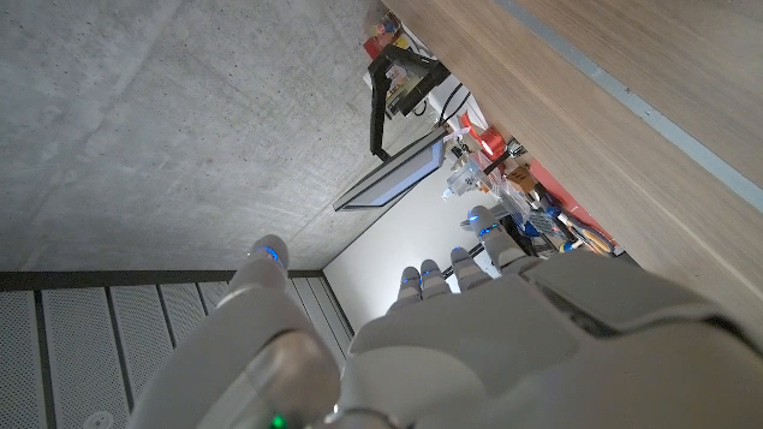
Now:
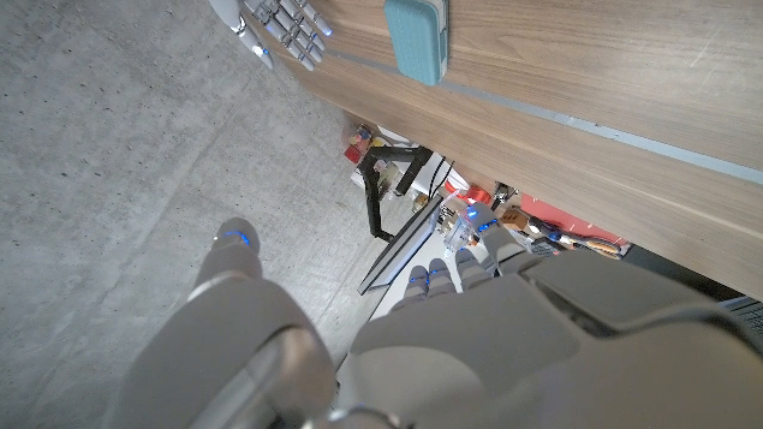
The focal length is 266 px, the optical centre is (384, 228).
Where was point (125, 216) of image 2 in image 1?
[100, 54]
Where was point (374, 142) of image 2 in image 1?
[398, 40]
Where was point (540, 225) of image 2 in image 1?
[543, 195]
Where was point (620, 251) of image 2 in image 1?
[614, 251]
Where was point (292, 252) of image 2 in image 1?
[291, 145]
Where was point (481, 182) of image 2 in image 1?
[499, 125]
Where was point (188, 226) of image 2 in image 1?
[174, 85]
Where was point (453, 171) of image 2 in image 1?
[472, 101]
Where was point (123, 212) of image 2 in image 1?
[96, 47]
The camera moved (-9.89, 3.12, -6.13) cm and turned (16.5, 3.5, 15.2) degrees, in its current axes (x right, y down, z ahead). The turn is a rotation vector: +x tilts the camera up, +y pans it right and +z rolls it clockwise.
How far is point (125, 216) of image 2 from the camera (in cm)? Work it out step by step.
Match in image 1: (100, 54)
Lens distortion: small, but non-square pixels can throw off triangulation
Estimated depth ≈ 78.8 cm
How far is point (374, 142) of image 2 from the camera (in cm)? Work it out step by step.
Match in image 1: (398, 40)
Lens distortion: small, but non-square pixels can throw off triangulation
Estimated depth ≈ 120.3 cm
